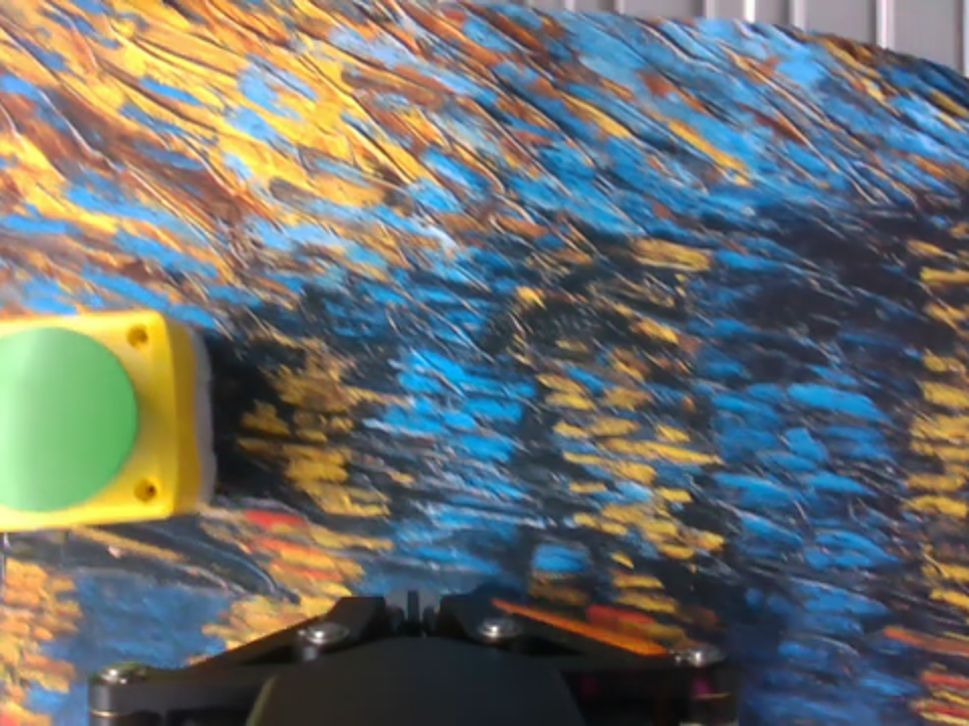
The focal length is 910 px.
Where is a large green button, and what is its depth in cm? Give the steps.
Location: (41, 436)
Opposite edges: (42, 329), (42, 511)
Apparent span = 511 − 329 = 182 px
Physical span ≈ 5.8 cm
Distance from the camera = focal length × physical span ÷ apparent span = 910 × 5.8 ÷ 182 = 29.0 cm
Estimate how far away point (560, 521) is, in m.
0.38
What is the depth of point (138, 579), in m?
0.37
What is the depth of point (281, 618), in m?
0.37
